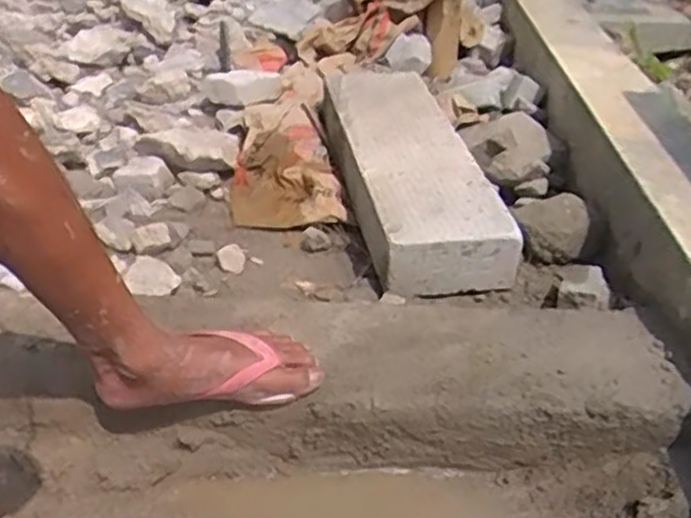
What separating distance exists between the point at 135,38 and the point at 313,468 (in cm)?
122.4

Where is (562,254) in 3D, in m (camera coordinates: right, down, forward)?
(0.342, -0.006, 1.138)

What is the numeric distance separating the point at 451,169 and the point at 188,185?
19.22 inches

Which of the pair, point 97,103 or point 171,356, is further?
point 97,103

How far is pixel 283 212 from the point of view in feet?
4.12

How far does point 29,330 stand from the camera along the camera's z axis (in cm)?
91.0

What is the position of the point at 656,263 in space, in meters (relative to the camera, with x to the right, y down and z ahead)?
(0.431, 0.006, 1.002)

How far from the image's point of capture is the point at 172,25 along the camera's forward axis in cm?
172.3

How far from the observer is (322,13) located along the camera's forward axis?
177.8 cm

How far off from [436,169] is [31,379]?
639 mm

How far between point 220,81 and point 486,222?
2.330ft

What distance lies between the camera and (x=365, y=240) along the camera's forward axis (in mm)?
1108

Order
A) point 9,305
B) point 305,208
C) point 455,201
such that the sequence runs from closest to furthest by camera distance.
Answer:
1. point 9,305
2. point 455,201
3. point 305,208

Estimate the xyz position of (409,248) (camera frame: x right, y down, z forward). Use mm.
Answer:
(87, -14, 983)

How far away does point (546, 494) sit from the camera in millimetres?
826

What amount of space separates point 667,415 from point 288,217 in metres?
0.68

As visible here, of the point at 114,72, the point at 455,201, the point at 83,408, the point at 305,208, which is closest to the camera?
the point at 83,408

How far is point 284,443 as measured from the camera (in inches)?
33.12

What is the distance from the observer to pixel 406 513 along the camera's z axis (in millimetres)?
820

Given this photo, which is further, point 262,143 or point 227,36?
point 227,36

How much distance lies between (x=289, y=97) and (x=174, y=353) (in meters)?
0.87

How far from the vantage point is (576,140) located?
4.418ft

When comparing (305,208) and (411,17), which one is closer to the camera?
(305,208)
